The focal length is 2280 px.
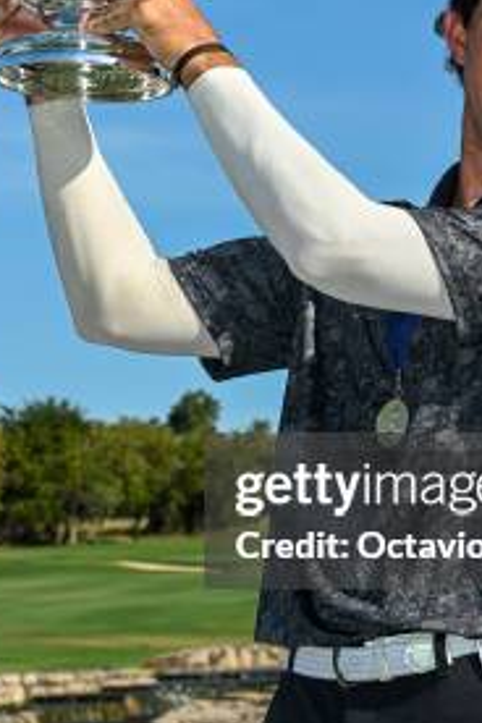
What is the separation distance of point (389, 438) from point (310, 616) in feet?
0.86

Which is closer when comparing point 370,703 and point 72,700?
point 370,703

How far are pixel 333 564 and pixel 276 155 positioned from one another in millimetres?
654

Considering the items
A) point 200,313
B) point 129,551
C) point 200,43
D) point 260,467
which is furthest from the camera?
point 129,551

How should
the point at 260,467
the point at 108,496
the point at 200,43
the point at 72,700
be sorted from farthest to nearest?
1. the point at 108,496
2. the point at 72,700
3. the point at 260,467
4. the point at 200,43

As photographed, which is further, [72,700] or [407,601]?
[72,700]

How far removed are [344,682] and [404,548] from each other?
0.64 ft

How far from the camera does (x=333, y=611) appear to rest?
3.03 m

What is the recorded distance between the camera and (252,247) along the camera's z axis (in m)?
3.36

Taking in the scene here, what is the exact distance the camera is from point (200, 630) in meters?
34.9

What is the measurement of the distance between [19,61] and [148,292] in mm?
382

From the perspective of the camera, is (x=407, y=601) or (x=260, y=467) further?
(x=260, y=467)

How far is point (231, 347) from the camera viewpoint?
3.37 m

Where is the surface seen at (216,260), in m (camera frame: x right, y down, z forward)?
(-0.04, -0.15, 3.37)

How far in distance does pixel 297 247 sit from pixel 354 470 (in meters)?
0.49

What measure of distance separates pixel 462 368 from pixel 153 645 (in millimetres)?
30044

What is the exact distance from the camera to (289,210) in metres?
2.70

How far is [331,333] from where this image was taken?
3201mm

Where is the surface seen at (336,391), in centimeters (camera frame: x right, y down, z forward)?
(13, 4, 320)

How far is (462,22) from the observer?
131 inches

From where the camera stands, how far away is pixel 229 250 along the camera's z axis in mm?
3380

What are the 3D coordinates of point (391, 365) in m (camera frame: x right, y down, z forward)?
(0.21, 0.01, 3.12)

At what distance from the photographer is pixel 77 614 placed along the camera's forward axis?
124 ft
